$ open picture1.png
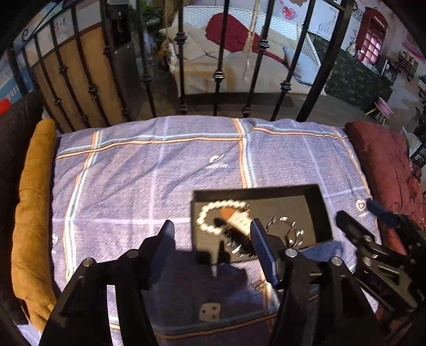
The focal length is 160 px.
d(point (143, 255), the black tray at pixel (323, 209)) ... 25.4 centimeters
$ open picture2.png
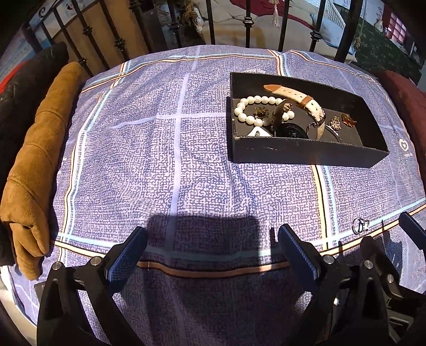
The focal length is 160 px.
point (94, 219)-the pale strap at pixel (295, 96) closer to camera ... the pale strap at pixel (295, 96)
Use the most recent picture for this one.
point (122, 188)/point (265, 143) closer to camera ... point (265, 143)
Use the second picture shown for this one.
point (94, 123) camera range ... 19.5 centimeters
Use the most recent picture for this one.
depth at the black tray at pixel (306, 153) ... 13.4 centimeters
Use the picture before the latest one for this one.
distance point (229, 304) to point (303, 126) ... 40.9 centimeters
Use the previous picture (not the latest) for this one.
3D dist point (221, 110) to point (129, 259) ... 123.9 centimeters
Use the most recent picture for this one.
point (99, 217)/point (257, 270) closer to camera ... point (257, 270)
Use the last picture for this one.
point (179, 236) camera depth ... 13.2 centimeters
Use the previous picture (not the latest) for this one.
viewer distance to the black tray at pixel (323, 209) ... 21.3 centimeters
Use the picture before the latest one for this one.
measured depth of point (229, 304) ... 17.0 centimeters
